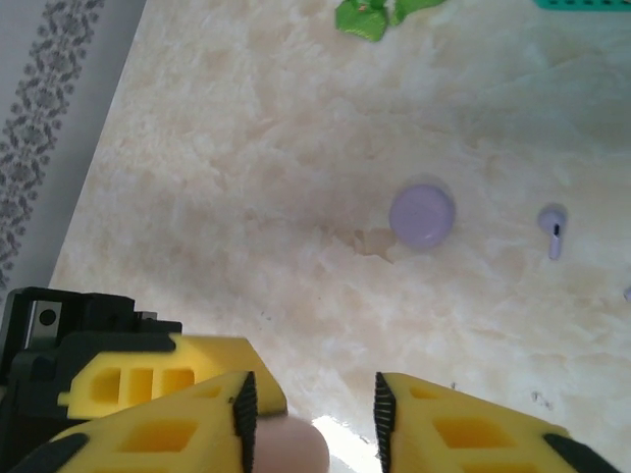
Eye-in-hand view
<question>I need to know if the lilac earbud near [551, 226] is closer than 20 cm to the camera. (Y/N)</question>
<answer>N.</answer>
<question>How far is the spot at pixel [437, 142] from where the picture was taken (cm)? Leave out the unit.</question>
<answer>32.7</answer>
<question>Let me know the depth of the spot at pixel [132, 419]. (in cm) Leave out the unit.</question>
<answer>6.9</answer>
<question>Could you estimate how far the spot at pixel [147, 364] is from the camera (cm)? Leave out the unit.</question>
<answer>12.2</answer>
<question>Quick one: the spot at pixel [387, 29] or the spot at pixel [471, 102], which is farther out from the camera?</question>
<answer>spot at pixel [387, 29]</answer>
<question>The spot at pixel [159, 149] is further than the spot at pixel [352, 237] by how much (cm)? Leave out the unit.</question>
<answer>18.2</answer>
